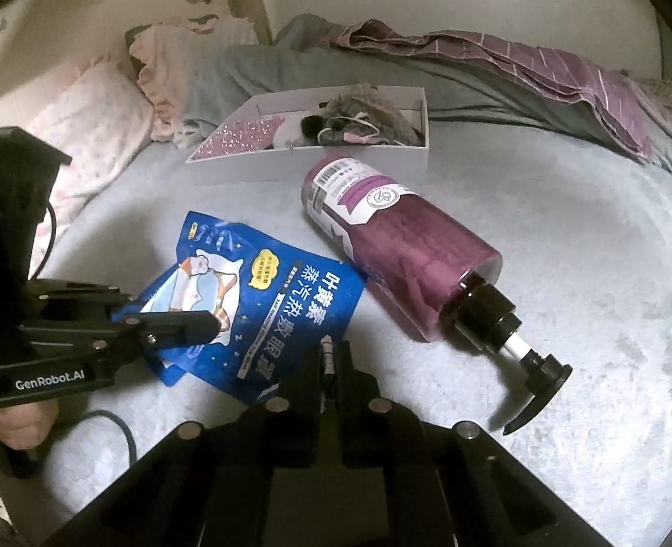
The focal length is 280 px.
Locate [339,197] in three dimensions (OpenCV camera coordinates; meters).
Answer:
(0.002, -0.043, 0.158)

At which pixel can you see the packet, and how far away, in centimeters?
[297, 301], 15.3 centimeters

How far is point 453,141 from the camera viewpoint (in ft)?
0.959

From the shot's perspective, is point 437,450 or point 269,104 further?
point 269,104

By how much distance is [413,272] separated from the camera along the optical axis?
0.390 feet

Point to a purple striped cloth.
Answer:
(558, 67)

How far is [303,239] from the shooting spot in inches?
8.03

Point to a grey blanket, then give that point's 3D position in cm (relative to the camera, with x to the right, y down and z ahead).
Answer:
[327,71], at (-0.9, -30.6, 35.1)

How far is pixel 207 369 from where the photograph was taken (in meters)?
0.137

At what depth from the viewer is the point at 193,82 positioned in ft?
2.025

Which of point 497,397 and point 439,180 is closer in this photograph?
point 497,397

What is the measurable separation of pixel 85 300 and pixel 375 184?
0.596ft

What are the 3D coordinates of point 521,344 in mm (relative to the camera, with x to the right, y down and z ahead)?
(81, 30, 101)

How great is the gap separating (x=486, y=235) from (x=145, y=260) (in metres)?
0.290

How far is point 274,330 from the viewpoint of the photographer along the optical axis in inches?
5.75

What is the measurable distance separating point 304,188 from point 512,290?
150 millimetres

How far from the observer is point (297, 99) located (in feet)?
1.227

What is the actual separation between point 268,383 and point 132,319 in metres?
0.076

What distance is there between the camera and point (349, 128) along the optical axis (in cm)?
21.7

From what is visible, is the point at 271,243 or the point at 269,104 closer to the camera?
the point at 271,243
